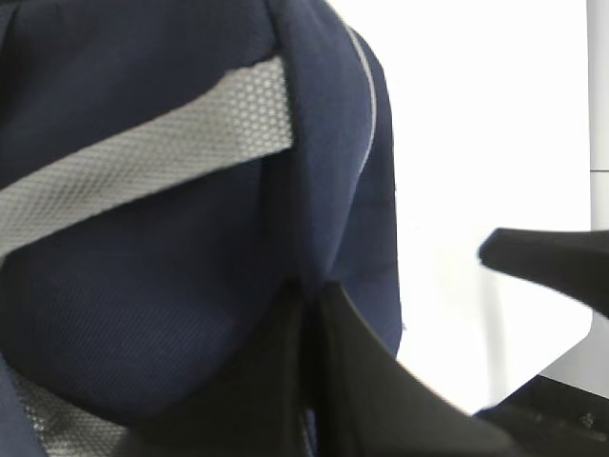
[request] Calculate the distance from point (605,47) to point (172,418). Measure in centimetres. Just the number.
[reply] 76.0
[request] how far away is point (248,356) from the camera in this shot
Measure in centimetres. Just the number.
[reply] 8.1
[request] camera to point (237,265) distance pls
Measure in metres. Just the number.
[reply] 0.127
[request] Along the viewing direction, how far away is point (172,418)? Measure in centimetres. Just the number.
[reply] 6.0
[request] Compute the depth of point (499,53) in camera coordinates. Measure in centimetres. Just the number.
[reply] 53.2
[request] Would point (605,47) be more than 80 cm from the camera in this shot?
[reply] no
